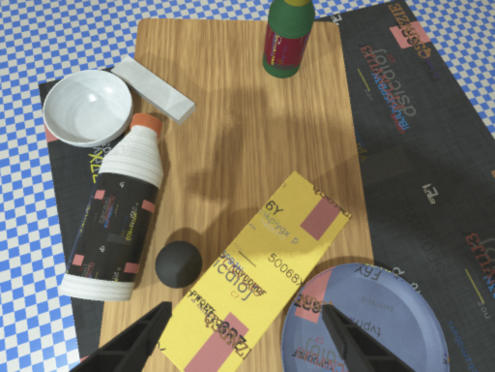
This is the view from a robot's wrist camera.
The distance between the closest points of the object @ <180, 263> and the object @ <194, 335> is 0.9 cm.
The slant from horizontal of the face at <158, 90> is 0°.
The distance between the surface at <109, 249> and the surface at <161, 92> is 18.7 cm.
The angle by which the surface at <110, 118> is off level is 0°.
